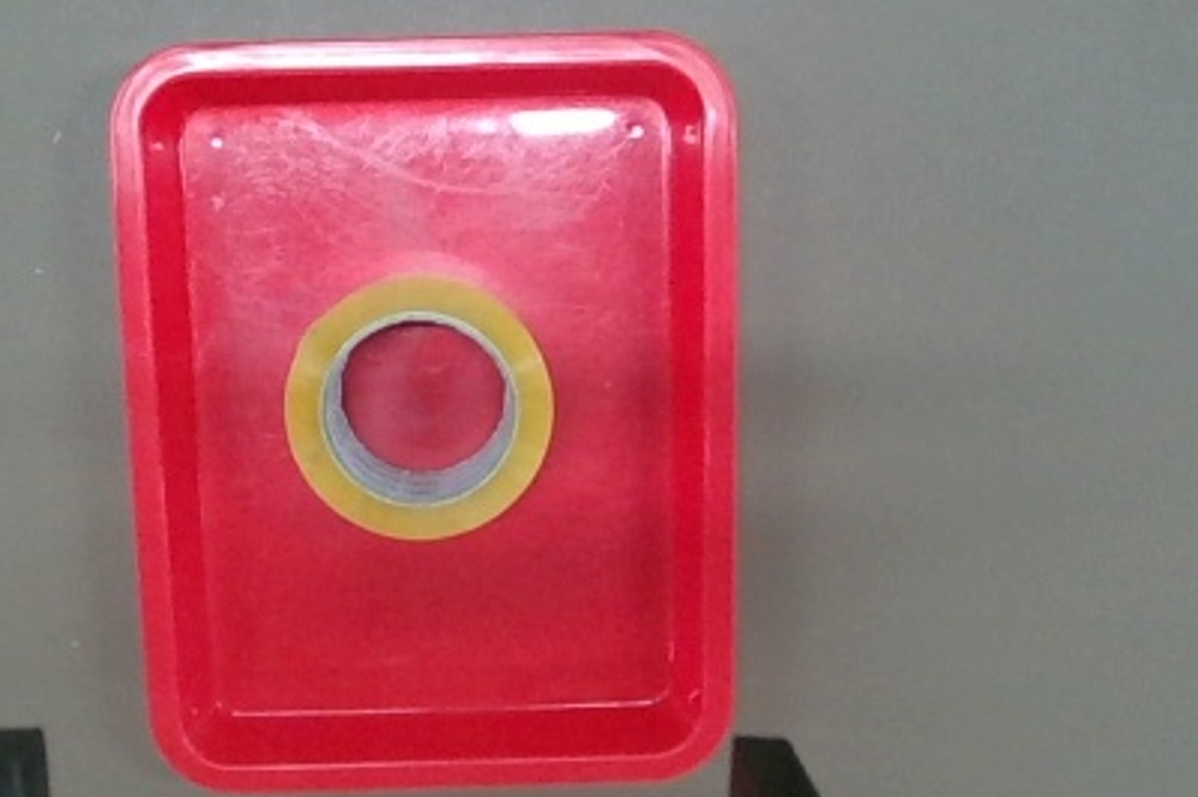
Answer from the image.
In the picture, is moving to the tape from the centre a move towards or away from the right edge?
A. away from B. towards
A
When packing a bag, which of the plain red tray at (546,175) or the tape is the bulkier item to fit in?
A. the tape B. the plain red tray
B
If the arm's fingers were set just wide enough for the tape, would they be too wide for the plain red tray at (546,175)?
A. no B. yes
A
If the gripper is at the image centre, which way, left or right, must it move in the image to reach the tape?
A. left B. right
A
